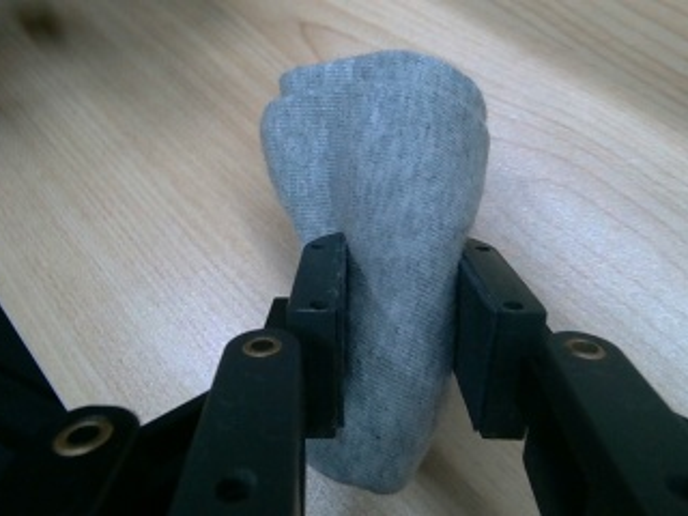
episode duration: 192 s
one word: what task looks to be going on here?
Grasping
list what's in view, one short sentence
A folded grey knit fabric item that looks like a sock, black gripper jaws, and a light wood-grain surface.
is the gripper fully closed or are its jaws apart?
The jaws are apart, partly open around the item between them.
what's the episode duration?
The episode duration is 192 s.
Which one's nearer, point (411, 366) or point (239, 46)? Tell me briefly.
Closer: point (411, 366)
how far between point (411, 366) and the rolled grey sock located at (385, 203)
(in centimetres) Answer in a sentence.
I get 3.0 cm.
